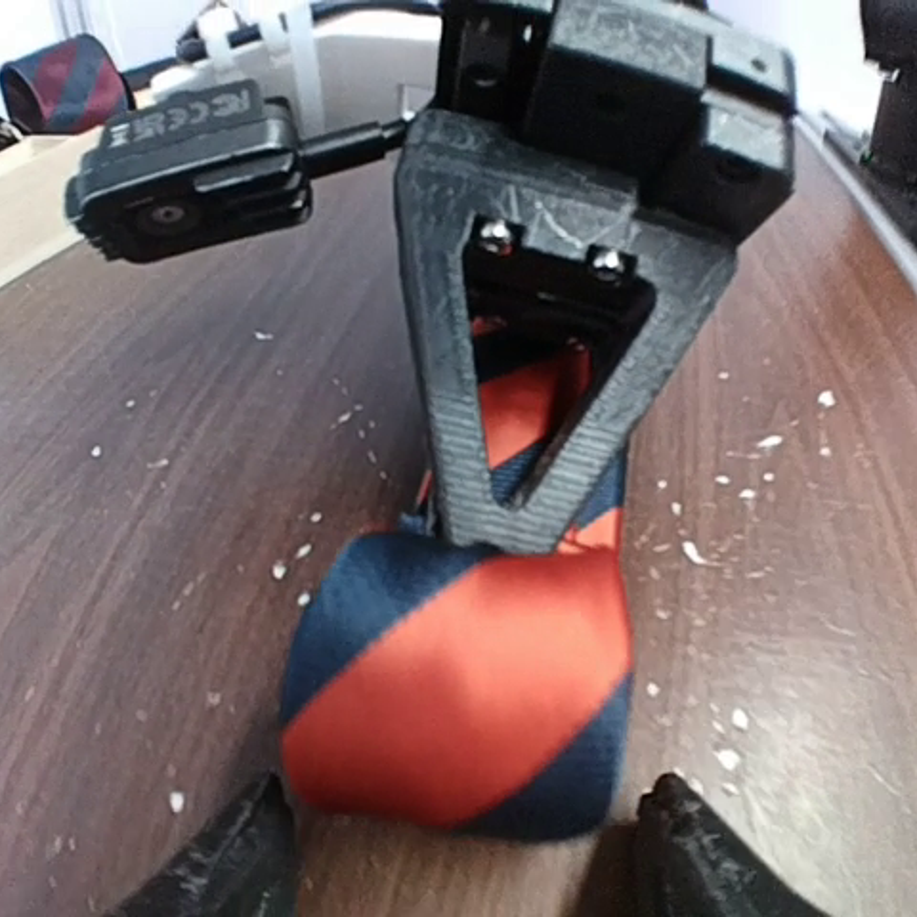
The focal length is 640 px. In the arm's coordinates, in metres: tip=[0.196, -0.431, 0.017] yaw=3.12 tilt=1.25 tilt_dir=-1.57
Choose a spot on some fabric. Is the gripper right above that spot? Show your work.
Fabric: at (457, 686)
Where the gripper would land: (466, 811)
Error right in the image ≈ 0.001 m
Error up in the image ≈ 0.001 m
Image right, in the arm's axes = (cos(yaw), sin(yaw)) = (cos(3.12), sin(3.12)) = (-1.000, 0.022)
Image up, in the arm's axes = (-sin(yaw), cos(yaw)) = (-0.022, -1.000)
Move = error right × image right + error up × image up = 0.001 × (-1.000, 0.022) + 0.001 × (-0.022, -1.000) = (-0.001, -0.001) m
Goal = tip + move = (0.196, -0.431) + (-0.001, -0.001) = (0.195, -0.432) m
Distance to move = √((-0.001)² + (-0.001)²) = 0.001 m
Lined up (within 0.02 m)? 0.001 < 0.02, so yes
